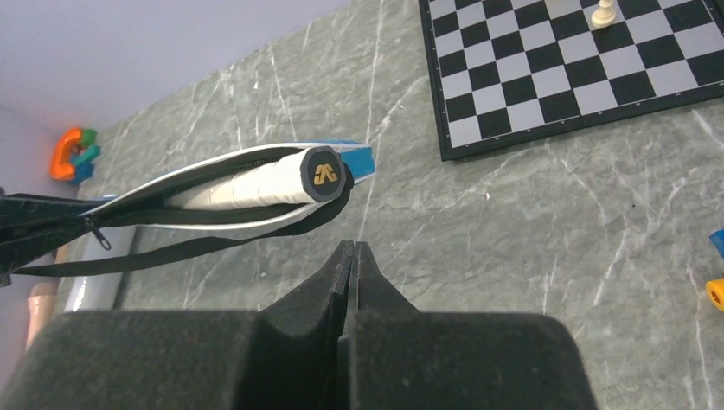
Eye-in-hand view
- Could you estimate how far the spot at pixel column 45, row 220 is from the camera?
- 26.8cm
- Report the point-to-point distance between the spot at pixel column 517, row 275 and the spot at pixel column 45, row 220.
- 42.0cm
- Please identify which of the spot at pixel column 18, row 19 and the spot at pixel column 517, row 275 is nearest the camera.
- The spot at pixel column 517, row 275
